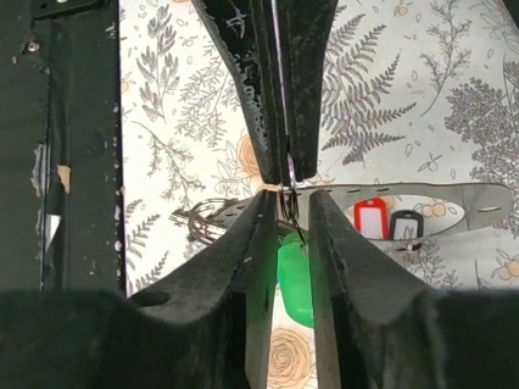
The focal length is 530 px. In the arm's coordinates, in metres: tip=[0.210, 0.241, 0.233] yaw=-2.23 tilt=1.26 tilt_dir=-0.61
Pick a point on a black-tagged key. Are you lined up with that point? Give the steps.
Black-tagged key: pixel (406, 223)
Where the gripper would land if lowered vertically: (350, 288)
Offset right in the image ≈ 0.040 m
Offset up in the image ≈ 0.040 m
Image right, in the arm's axes = (cos(yaw), sin(yaw)) = (cos(-2.23), sin(-2.23)) = (-0.612, -0.790)
Image up, in the arm's axes = (-sin(yaw), cos(yaw)) = (0.790, -0.612)
Move = offset right × image right + offset up × image up = 0.040 × (-0.612, -0.790) + 0.040 × (0.790, -0.612) = (0.007, -0.056) m
New position = tip + move = (0.210, 0.241) + (0.007, -0.056) = (0.217, 0.185) m
Distance to move = √(0.007² + (-0.056)²) = 0.056 m
Lined up (within 0.02 m)? 0.056 ≥ 0.02, so no
